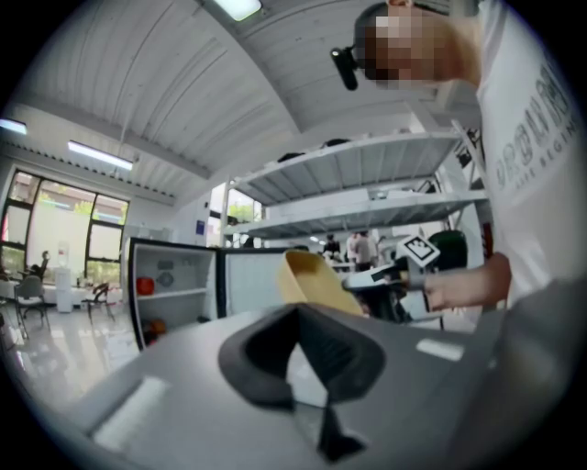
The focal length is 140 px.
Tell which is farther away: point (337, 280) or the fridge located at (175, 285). The fridge located at (175, 285).
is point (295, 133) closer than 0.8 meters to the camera No.
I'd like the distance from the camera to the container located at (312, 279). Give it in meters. Approx. 0.288 meters.
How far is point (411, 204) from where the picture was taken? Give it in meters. Approx. 0.569 meters.
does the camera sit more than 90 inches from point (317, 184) No.
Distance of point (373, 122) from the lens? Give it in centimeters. Approx. 123.1 centimeters.
